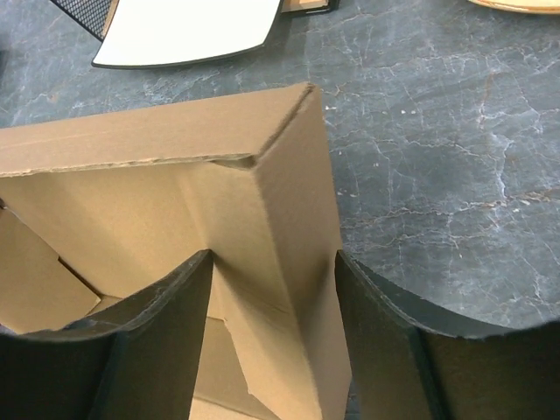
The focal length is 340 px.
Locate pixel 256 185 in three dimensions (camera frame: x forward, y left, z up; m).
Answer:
(0.103, 0.006, 0.007)

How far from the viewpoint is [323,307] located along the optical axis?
0.155m

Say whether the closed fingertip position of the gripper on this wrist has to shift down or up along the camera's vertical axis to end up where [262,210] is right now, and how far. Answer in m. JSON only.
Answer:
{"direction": "up", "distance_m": 0.021}

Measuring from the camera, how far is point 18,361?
1.66 inches

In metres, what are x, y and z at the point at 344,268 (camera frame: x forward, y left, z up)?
(0.129, -0.025, -0.022)

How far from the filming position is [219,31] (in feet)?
1.006

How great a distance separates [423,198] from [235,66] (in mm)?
216

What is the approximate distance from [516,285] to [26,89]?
0.612 meters

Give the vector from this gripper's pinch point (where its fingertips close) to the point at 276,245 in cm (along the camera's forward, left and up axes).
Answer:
(-3.4, -0.1, 0.9)

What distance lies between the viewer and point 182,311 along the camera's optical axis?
101 millimetres

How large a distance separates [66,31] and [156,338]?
0.550 meters

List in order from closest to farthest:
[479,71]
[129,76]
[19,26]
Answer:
1. [479,71]
2. [129,76]
3. [19,26]

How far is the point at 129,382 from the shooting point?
65 millimetres

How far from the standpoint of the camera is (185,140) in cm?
12.2

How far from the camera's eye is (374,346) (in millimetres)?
91

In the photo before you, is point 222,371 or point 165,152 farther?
point 222,371

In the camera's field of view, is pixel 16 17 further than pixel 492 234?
Yes

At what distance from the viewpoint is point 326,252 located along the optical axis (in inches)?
5.97

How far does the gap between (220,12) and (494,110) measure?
24.7cm

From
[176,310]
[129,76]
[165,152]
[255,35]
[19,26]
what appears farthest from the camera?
[19,26]

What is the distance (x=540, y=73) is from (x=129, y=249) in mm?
303

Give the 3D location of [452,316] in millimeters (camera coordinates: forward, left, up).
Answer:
(79, -41, -25)

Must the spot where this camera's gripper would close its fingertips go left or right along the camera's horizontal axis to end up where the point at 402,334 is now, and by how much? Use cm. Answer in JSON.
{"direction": "right", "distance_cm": 2.8}

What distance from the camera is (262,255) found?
0.121 metres

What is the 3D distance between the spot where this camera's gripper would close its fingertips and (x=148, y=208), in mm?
87

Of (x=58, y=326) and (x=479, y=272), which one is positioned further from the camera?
(x=58, y=326)

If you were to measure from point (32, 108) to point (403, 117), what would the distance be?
0.483 m
